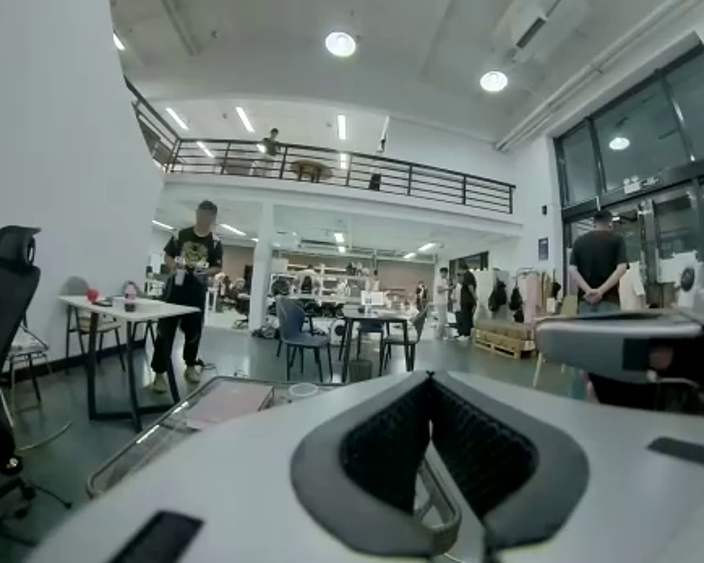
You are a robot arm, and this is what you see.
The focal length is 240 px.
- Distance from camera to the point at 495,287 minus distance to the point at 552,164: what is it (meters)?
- roughly 1.37m
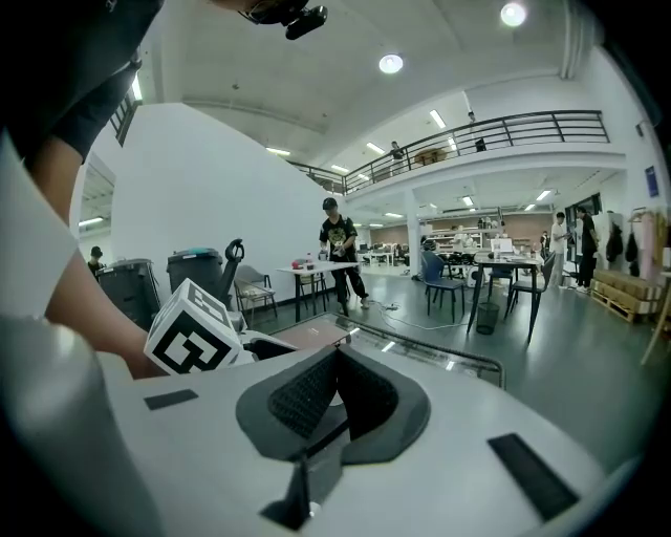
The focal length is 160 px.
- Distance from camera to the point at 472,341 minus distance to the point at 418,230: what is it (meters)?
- roughly -2.50m
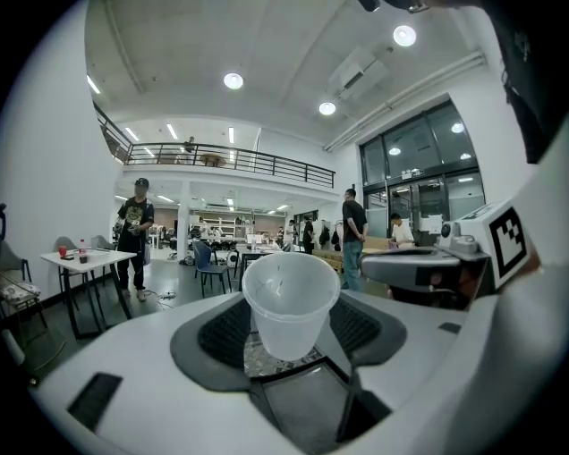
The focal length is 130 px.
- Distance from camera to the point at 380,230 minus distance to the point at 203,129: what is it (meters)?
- roughly -0.93m
